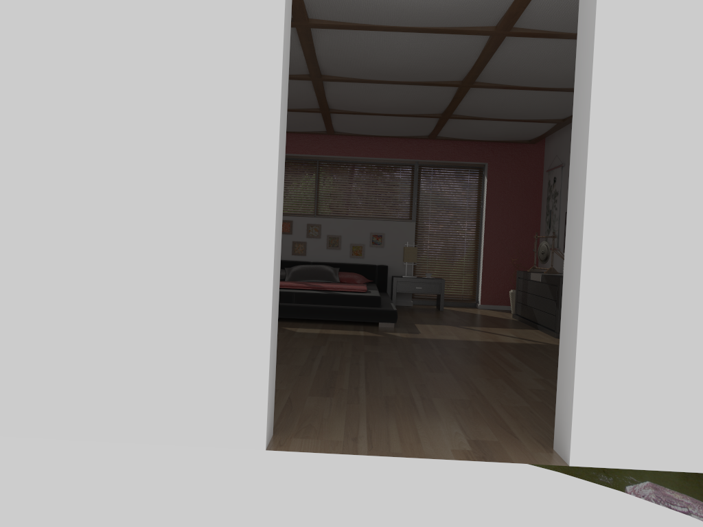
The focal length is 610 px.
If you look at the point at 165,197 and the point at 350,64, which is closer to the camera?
the point at 165,197

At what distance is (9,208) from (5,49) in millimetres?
619

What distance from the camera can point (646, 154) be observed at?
2.36 meters

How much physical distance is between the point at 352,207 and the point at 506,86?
148 inches

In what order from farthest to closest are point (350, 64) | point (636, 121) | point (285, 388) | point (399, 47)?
point (350, 64) > point (399, 47) > point (285, 388) > point (636, 121)

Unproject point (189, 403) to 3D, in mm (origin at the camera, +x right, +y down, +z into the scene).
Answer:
(-644, 557, 2413)

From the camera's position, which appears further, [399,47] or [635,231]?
[399,47]

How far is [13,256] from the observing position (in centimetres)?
241

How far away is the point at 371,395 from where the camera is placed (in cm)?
338

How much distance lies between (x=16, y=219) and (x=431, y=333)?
4222 millimetres

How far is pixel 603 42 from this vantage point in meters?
2.35

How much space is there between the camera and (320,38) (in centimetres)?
458

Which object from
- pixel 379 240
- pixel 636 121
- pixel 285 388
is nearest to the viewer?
pixel 636 121

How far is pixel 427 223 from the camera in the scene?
29.4 feet

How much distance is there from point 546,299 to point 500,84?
232cm

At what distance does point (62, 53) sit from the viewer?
238cm

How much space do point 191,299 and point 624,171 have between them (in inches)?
69.4

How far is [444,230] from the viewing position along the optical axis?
29.5ft

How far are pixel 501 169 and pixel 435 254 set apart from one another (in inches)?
60.7

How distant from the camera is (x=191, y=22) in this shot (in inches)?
93.3

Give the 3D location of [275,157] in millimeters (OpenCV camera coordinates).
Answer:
(-297, -415, 2380)

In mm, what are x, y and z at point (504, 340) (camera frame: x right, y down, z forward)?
(1444, 727, 5729)

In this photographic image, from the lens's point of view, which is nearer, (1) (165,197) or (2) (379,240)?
(1) (165,197)
